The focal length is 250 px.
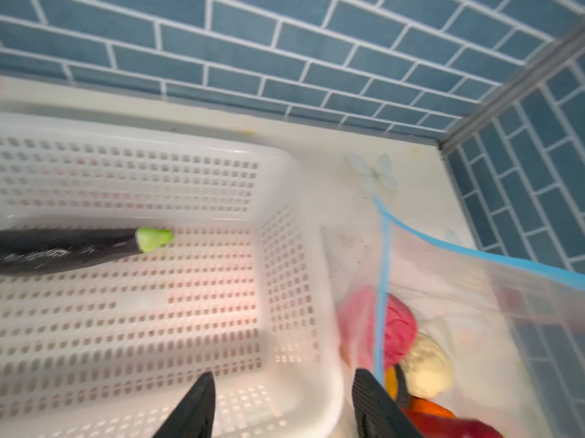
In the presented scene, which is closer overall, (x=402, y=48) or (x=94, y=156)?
(x=94, y=156)

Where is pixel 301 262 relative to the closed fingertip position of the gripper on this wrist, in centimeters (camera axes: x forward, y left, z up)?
(17.2, -1.3, 1.3)

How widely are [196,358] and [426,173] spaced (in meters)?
0.548

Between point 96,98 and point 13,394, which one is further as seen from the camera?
point 96,98

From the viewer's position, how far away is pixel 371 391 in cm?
7.6

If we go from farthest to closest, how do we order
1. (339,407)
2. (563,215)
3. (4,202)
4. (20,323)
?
(563,215)
(4,202)
(20,323)
(339,407)

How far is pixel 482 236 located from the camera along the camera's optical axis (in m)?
0.581

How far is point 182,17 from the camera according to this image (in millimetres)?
328

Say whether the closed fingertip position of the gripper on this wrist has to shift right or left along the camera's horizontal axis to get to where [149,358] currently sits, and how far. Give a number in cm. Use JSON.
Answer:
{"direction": "left", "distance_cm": 14.8}

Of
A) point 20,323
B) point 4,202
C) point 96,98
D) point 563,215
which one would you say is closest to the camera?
point 20,323

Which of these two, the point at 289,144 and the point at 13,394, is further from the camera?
the point at 289,144

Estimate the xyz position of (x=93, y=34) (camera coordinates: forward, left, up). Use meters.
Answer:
(0.324, 0.255, 0.219)

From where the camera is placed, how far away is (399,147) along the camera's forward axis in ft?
1.832

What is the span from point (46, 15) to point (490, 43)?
0.641m

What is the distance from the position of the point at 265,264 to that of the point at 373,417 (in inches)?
10.23

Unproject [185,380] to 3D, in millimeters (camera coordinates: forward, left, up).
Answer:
(249, 115, -164)

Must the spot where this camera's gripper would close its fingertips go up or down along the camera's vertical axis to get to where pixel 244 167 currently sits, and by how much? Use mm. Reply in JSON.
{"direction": "up", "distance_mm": 113}

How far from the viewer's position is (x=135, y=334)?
25.1 cm

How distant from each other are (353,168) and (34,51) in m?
0.488

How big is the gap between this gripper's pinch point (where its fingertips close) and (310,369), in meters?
0.160

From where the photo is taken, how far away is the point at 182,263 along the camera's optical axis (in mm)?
298

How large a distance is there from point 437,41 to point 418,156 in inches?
8.07

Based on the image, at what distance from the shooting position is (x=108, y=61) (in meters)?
0.353

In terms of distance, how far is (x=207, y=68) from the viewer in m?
0.390

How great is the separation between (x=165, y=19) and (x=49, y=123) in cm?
20.2

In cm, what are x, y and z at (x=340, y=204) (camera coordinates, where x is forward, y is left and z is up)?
(43.0, -8.1, 2.0)

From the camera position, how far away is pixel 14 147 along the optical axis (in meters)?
0.212
